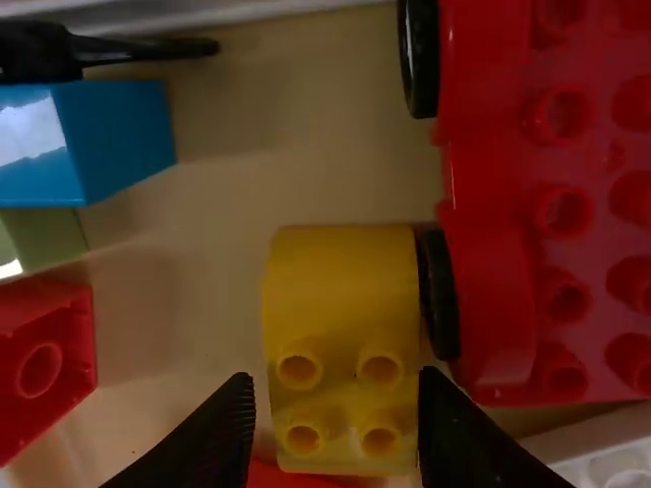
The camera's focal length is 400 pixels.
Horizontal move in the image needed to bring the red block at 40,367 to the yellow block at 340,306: right.
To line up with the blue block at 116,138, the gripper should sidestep left.
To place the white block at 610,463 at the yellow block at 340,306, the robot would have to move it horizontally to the left in the image.
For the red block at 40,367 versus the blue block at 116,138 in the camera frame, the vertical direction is down.
